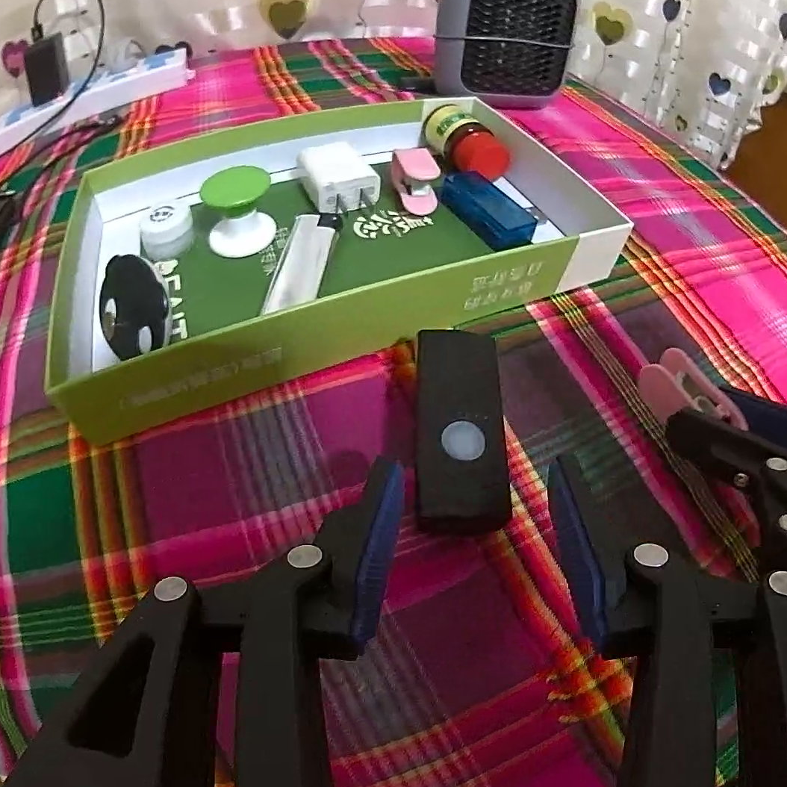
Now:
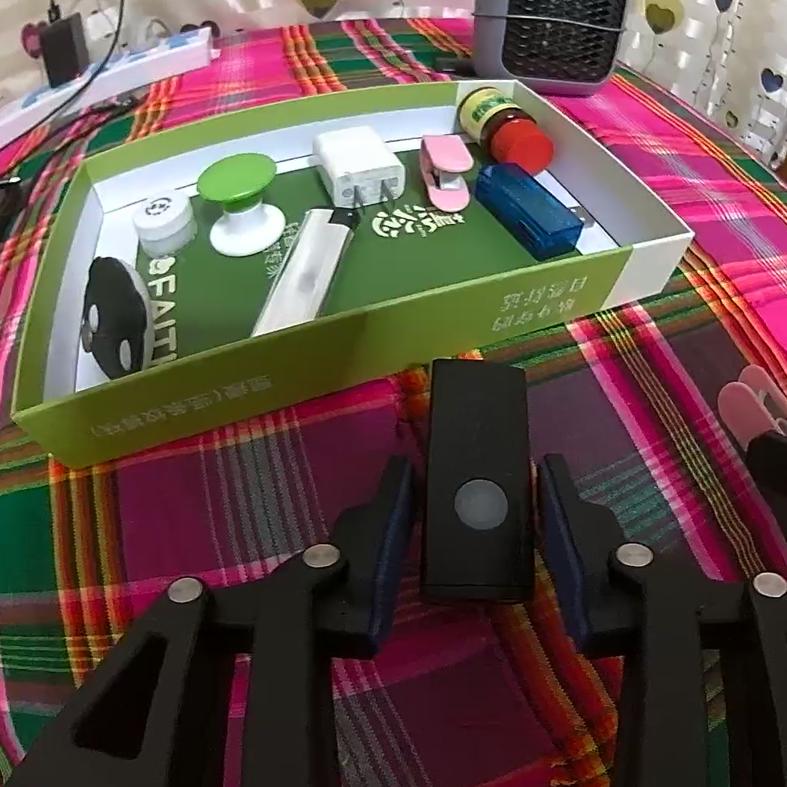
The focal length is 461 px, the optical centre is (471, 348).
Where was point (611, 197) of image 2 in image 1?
[562, 198]
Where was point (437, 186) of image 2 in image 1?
[409, 193]
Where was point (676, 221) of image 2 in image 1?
[618, 215]
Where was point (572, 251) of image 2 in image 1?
[528, 243]
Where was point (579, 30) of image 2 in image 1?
[531, 48]
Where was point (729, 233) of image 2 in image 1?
[671, 226]
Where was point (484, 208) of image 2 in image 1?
[450, 211]
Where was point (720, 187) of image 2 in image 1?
[663, 186]
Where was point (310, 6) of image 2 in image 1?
[279, 27]
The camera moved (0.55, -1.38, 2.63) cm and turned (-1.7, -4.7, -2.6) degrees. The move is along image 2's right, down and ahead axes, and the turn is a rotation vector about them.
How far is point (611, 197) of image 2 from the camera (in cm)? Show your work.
In image 1: (562, 198)
Lens distortion: too large to triangulate
Depth ≈ 19.7 cm
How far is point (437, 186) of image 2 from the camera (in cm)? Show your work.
In image 1: (409, 193)
Lens distortion: too large to triangulate
Depth ≈ 19.3 cm
